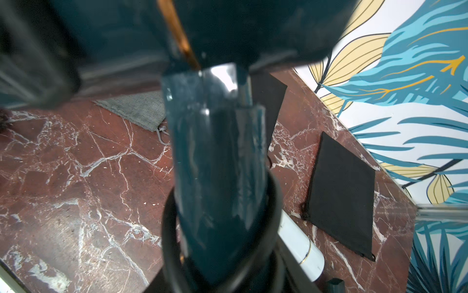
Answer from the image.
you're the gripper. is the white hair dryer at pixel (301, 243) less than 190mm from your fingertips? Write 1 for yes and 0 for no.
0
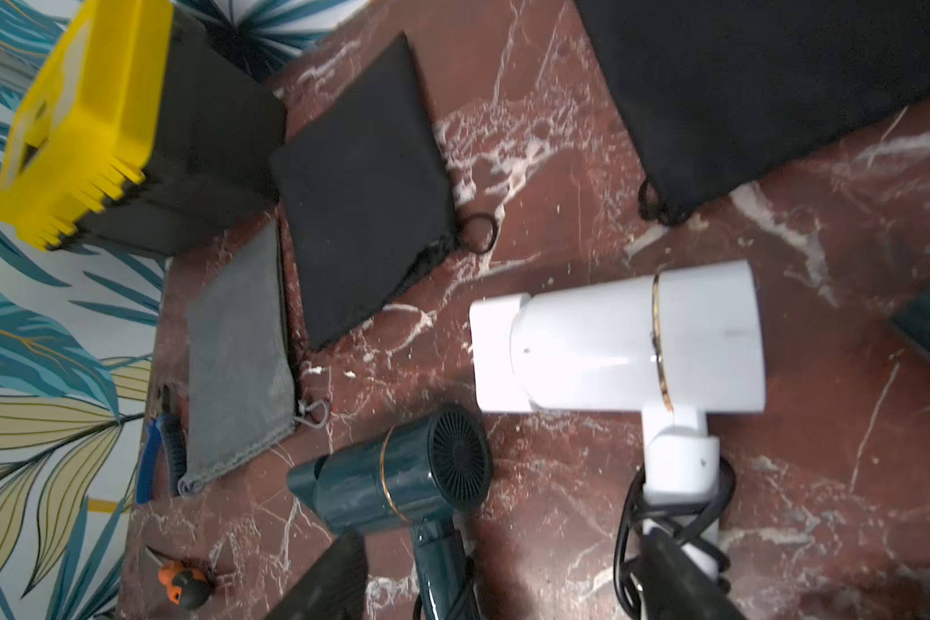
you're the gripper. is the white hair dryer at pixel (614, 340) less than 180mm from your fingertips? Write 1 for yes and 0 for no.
1
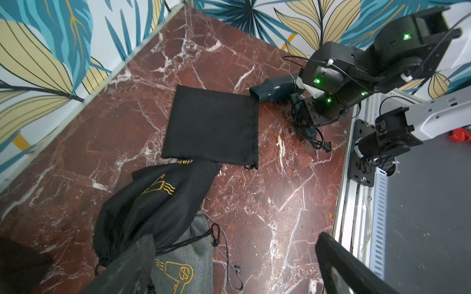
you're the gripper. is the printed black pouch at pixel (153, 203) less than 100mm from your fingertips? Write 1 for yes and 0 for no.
0
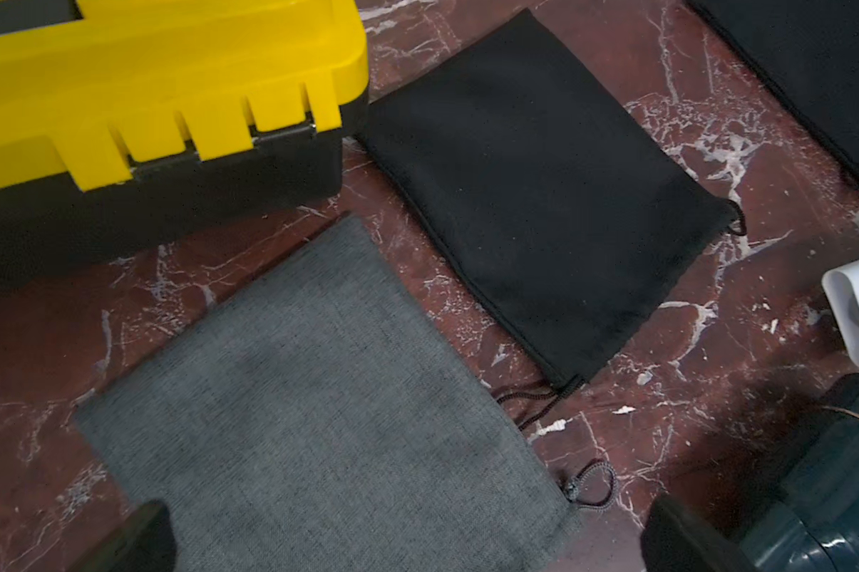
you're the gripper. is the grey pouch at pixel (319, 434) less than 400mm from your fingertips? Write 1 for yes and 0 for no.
1
